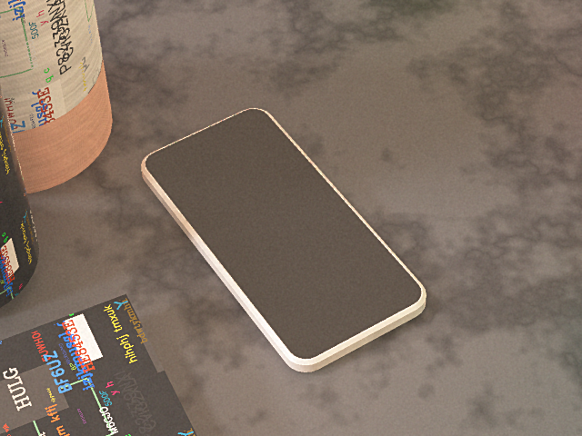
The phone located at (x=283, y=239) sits 0.644 m from the camera.
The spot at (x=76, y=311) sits 0.632 m from the camera.
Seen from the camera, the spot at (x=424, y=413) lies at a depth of 0.593 m.
